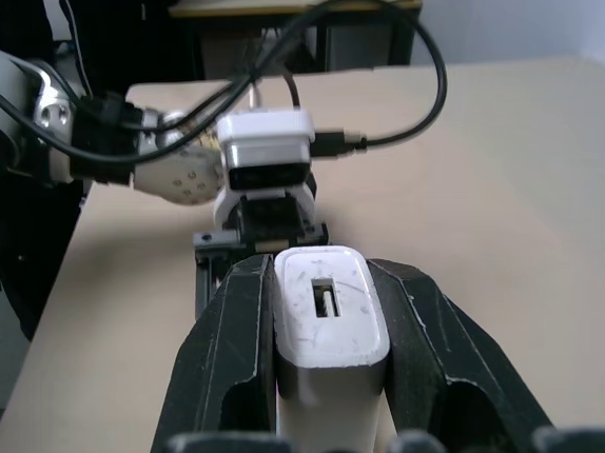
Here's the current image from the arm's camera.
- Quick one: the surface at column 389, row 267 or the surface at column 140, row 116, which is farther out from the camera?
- The surface at column 140, row 116
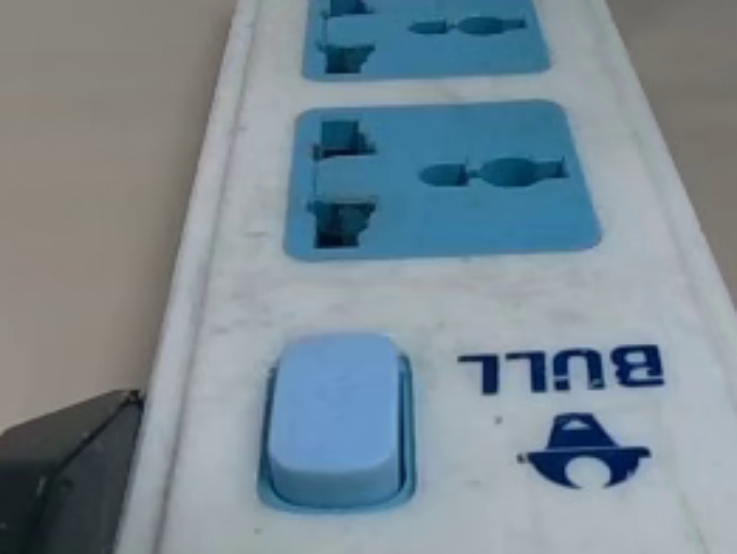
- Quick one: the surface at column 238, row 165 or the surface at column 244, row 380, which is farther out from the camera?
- The surface at column 238, row 165
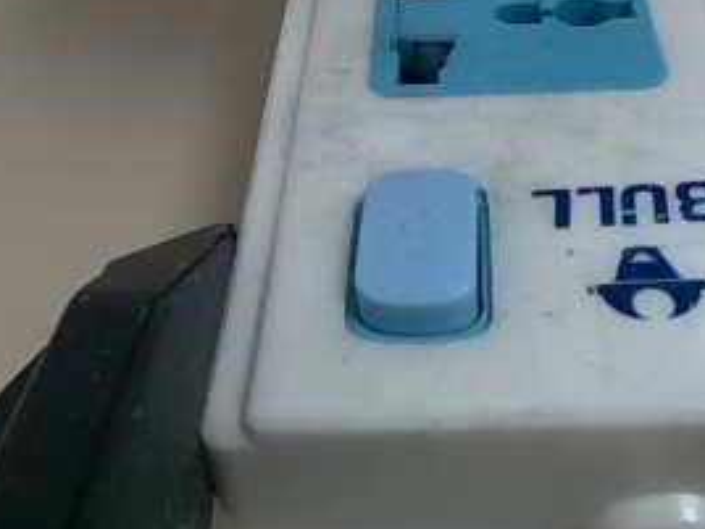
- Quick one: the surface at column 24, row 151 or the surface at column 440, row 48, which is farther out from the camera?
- The surface at column 24, row 151
